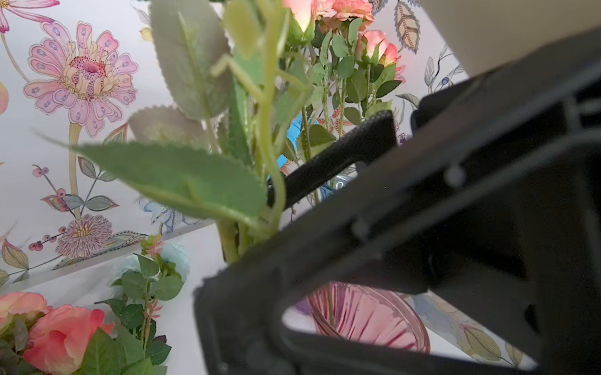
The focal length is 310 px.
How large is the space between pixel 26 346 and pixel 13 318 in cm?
3.5

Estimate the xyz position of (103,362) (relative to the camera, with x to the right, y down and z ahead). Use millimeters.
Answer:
(-192, 160, 288)

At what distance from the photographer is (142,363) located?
1.003 ft

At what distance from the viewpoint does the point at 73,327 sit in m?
0.30

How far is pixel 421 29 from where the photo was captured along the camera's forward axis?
0.65m

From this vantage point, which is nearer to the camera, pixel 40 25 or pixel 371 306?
pixel 371 306

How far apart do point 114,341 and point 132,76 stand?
0.35 metres

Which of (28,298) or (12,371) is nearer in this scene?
(12,371)

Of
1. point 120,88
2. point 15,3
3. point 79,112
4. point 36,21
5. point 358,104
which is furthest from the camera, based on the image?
point 358,104

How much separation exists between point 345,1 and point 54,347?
1.997 ft

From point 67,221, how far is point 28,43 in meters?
0.25

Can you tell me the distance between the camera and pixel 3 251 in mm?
388

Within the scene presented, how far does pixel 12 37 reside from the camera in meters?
0.31

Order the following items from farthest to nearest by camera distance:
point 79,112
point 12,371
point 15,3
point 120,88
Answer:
1. point 120,88
2. point 79,112
3. point 15,3
4. point 12,371

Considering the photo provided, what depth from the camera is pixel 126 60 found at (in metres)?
0.43

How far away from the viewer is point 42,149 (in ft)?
1.25

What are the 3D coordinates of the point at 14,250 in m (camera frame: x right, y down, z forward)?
(-0.414, 0.087, 0.401)

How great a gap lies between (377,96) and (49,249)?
588mm

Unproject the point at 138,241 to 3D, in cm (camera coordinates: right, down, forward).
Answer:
(-32.5, 10.2, 59.1)

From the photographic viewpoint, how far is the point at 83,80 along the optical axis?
0.39 meters

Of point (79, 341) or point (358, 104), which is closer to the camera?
point (79, 341)

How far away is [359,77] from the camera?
557 mm

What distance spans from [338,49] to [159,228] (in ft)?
1.57
